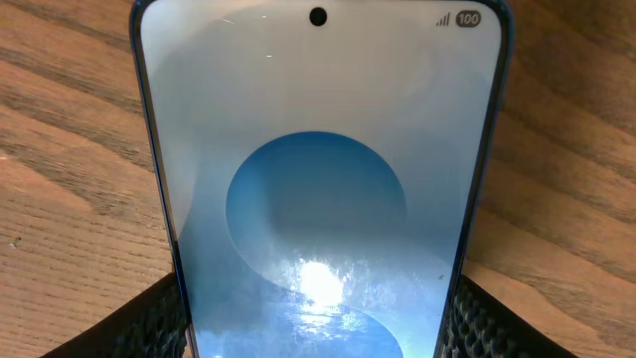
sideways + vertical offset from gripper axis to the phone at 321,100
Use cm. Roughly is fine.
0 to the right and 6 up
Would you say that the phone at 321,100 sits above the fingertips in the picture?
yes
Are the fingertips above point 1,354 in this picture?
yes
